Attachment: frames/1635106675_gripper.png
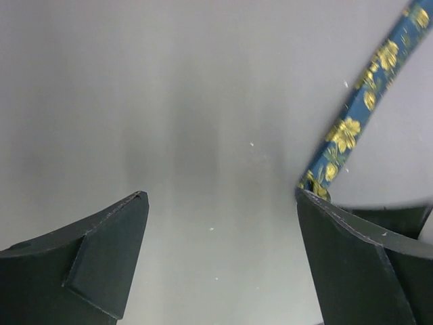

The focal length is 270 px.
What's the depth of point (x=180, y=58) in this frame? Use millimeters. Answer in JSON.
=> {"value_mm": 233}
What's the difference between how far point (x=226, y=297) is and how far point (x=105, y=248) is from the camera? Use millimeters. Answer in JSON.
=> {"value_mm": 176}
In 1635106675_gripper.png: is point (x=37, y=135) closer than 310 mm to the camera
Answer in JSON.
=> {"value": true}
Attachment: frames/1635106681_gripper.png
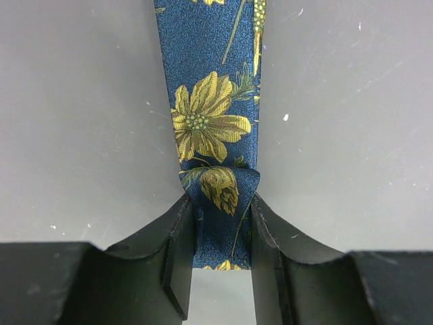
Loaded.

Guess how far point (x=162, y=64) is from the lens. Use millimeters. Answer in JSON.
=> {"value_mm": 116}
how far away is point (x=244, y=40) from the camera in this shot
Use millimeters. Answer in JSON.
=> {"value_mm": 99}
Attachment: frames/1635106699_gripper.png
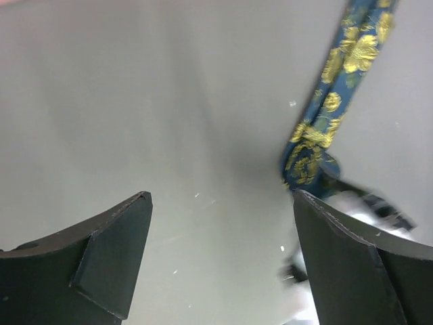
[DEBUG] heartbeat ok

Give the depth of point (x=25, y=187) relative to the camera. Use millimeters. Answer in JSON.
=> {"value_mm": 237}
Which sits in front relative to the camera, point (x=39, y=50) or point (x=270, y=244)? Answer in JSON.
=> {"value": "point (x=39, y=50)"}
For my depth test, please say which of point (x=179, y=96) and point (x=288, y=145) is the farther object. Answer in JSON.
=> {"value": "point (x=288, y=145)"}
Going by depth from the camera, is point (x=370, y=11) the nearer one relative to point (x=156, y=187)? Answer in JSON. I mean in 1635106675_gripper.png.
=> {"value": false}
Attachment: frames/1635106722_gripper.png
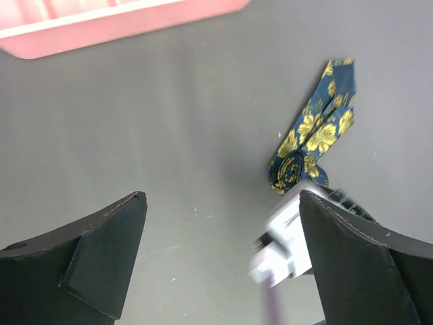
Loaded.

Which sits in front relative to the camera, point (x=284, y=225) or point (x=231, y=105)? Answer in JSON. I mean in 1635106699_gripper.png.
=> {"value": "point (x=231, y=105)"}
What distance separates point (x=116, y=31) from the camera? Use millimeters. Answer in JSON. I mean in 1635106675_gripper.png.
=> {"value_mm": 209}
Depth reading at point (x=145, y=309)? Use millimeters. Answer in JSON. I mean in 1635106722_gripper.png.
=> {"value_mm": 329}
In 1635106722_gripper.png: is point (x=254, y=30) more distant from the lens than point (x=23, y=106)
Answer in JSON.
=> {"value": true}
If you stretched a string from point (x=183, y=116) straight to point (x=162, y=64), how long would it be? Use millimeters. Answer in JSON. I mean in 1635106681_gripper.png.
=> {"value_mm": 25}
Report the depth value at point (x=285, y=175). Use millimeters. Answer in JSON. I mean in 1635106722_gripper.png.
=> {"value_mm": 356}
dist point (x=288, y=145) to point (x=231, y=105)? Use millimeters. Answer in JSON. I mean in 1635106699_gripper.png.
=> {"value_mm": 88}
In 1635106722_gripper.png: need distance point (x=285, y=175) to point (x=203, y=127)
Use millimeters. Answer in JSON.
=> {"value_mm": 128}
